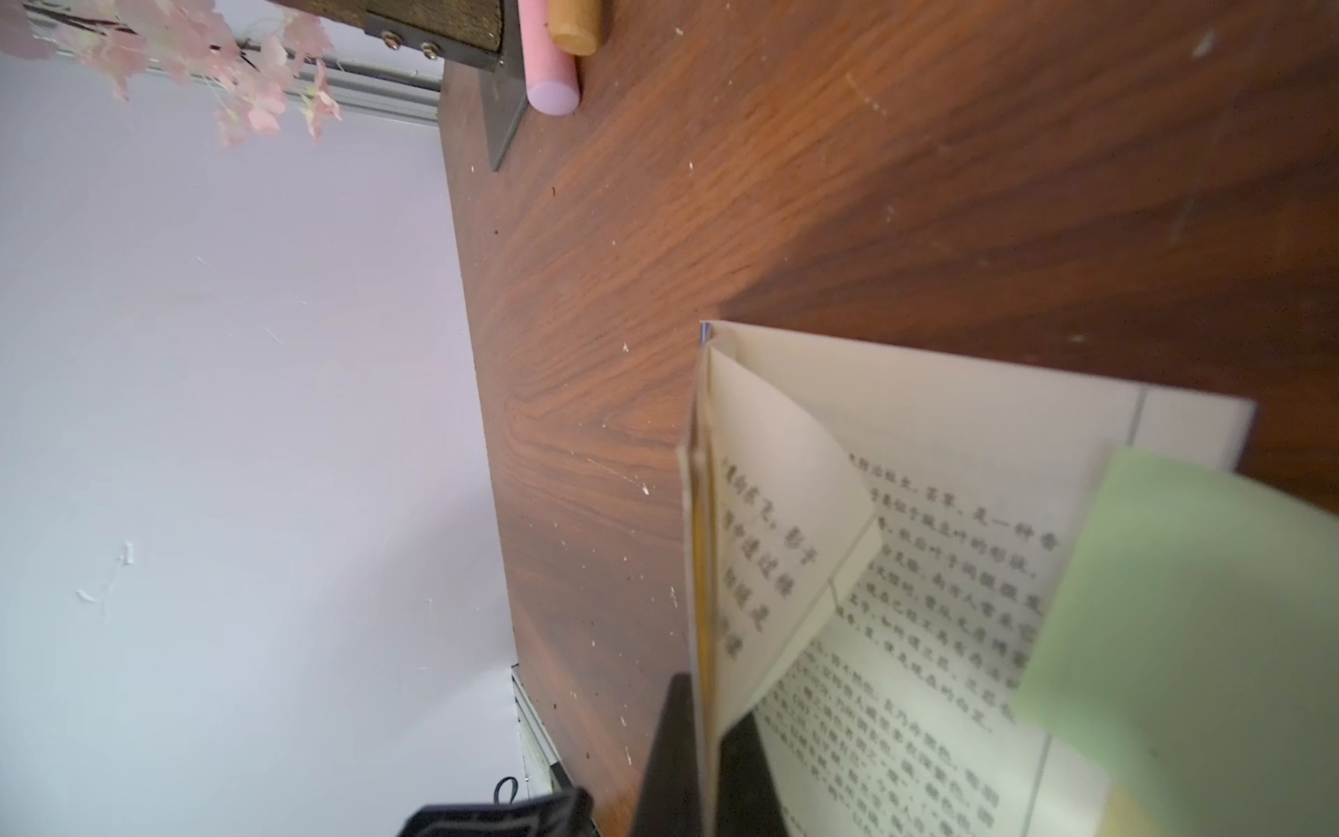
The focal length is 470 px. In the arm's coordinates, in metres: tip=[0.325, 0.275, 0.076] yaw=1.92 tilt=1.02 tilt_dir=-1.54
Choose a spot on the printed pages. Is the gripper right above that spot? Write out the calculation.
Printed pages: at (905, 593)
Spot straight below the gripper: (858, 605)
Gap right in the image ≈ 0.012 m
Gap up in the image ≈ 0.009 m
Image right, in the arm's axes = (cos(yaw), sin(yaw)) = (cos(1.92), sin(1.92)) = (-0.342, 0.940)
Image up, in the arm's axes = (-sin(yaw), cos(yaw)) = (-0.940, -0.342)
Move = gap right · image right + gap up · image up = 0.012 · (-0.342, 0.940) + 0.009 · (-0.940, -0.342) = (-0.013, 0.008) m
Target = tip + move = (0.325, 0.275) + (-0.013, 0.008) = (0.312, 0.283) m
Distance to move = √((-0.013)² + 0.008²) = 0.015 m
Lined up (within 0.02 m)? 0.015 < 0.02, so yes
